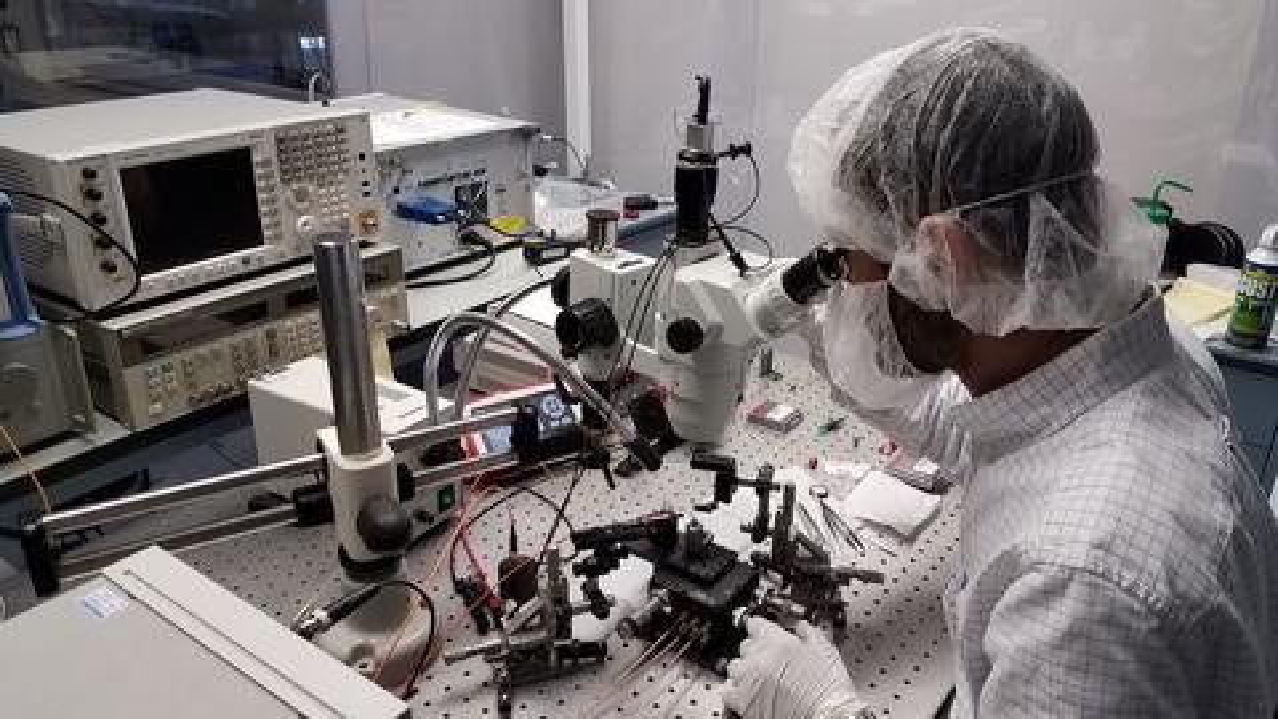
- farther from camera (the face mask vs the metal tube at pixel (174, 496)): the face mask
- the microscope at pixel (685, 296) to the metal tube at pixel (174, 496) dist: 48.8 cm
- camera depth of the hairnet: 88.0 cm
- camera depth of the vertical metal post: 93.8 cm
